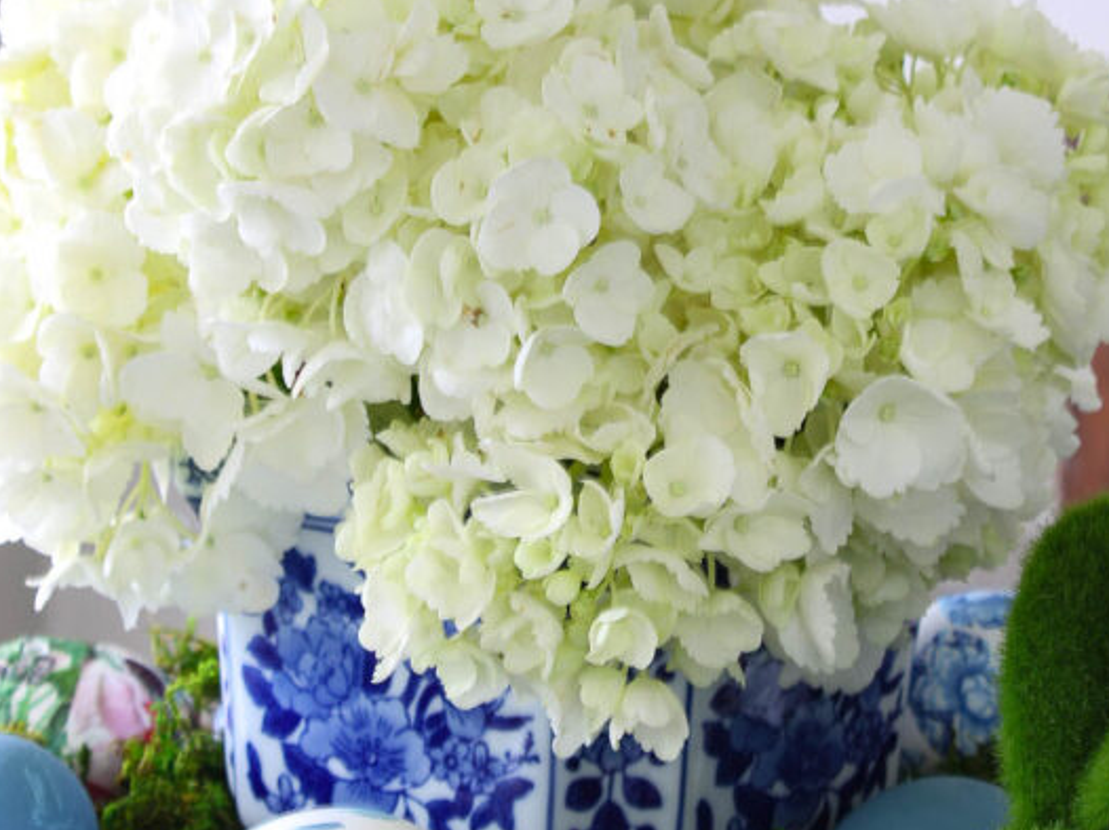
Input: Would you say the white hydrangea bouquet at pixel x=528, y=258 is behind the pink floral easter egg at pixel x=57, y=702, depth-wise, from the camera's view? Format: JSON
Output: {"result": false}
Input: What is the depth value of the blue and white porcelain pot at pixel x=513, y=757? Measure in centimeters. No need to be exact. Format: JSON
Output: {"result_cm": 93}
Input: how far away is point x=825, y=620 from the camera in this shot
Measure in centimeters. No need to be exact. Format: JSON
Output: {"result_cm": 88}
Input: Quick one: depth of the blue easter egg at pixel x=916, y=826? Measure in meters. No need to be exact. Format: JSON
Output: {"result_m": 0.96}
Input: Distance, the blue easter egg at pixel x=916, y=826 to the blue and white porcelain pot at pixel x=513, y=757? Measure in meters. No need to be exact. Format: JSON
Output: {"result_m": 0.11}
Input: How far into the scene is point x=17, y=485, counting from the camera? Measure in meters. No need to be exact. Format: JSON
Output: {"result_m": 0.92}
